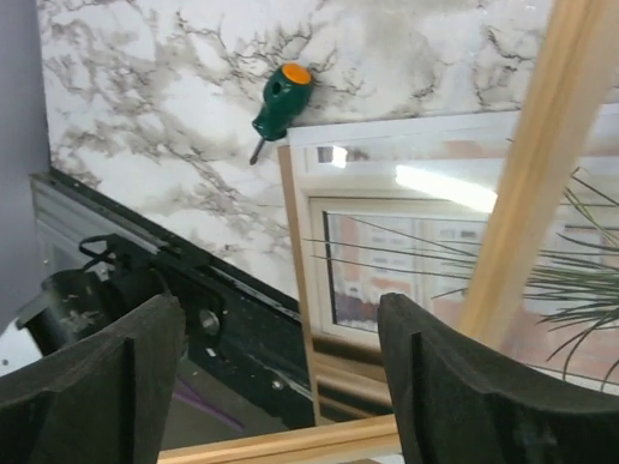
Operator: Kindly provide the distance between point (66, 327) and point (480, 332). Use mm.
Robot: 363 millimeters
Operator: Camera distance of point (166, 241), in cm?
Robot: 52.7 centimeters
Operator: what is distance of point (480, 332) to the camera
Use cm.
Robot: 26.0 centimeters
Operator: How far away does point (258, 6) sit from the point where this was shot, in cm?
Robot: 37.1 centimeters
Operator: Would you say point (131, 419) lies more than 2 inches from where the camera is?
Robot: yes
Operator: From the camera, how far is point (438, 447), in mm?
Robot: 90 millimeters
